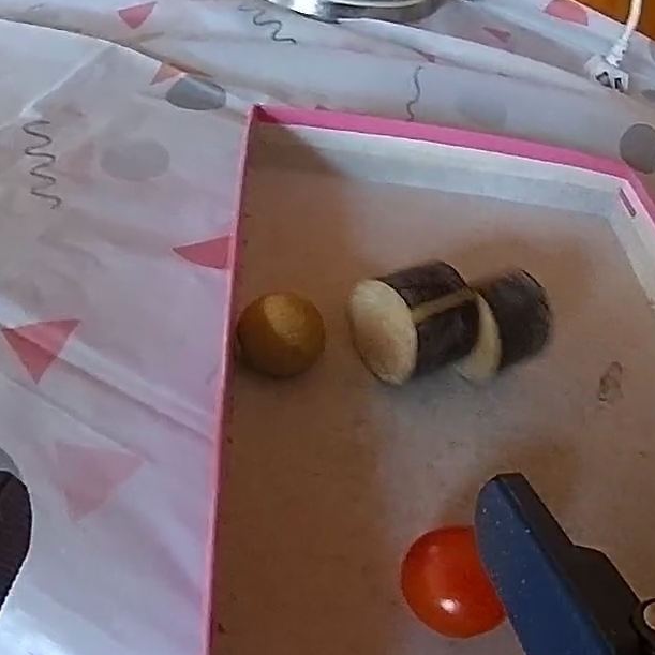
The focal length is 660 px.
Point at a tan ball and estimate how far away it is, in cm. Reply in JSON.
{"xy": [283, 336], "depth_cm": 19.0}
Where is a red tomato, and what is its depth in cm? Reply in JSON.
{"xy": [444, 582], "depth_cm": 14.3}
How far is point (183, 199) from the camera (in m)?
0.267
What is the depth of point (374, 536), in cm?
17.0
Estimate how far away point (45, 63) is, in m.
0.338
